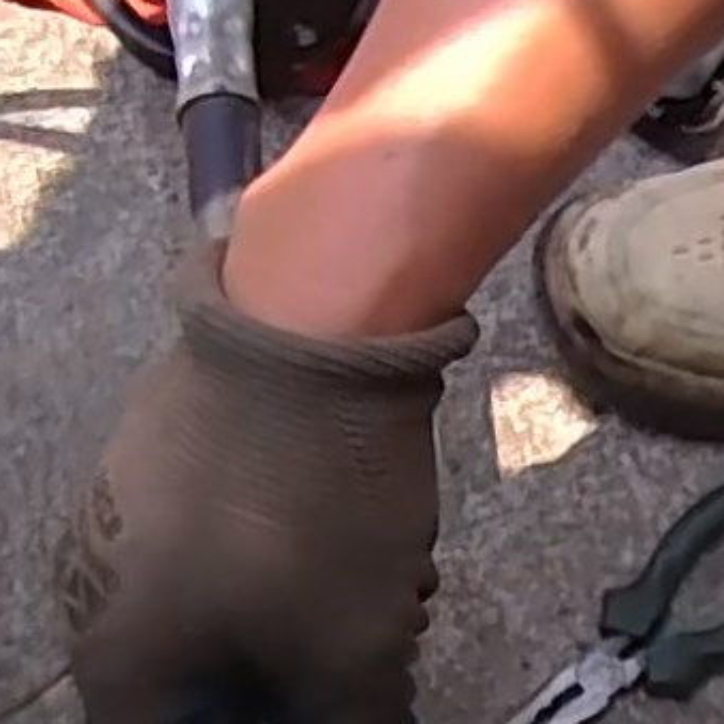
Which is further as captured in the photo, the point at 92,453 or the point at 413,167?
the point at 92,453

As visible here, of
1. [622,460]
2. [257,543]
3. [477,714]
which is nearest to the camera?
[257,543]

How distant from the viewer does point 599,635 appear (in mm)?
454

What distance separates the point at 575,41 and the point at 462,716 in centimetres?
25.8

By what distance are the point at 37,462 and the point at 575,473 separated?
0.199m

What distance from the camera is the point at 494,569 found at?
470mm

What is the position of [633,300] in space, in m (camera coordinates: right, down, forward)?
(0.095, -0.021, 0.464)

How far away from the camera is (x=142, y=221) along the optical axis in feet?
1.751

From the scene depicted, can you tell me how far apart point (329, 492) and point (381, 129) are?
73mm

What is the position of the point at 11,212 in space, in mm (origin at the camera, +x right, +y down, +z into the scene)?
(-140, -60, 533)

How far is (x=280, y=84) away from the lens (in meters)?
0.569

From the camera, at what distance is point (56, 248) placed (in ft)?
1.729

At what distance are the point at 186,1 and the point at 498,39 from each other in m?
0.142

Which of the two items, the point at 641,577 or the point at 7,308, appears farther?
the point at 7,308

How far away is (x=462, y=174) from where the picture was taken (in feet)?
0.871

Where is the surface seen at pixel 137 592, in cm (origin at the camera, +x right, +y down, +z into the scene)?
(-4.5, 4.6, 26.1)

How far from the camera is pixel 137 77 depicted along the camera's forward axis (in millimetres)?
570

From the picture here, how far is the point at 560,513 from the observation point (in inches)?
18.84

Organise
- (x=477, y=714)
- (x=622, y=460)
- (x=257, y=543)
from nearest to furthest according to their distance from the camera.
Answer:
(x=257, y=543)
(x=477, y=714)
(x=622, y=460)

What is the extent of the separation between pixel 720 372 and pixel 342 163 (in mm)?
244

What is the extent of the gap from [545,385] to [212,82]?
197 millimetres

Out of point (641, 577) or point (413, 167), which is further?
point (641, 577)

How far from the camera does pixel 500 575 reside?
469 mm
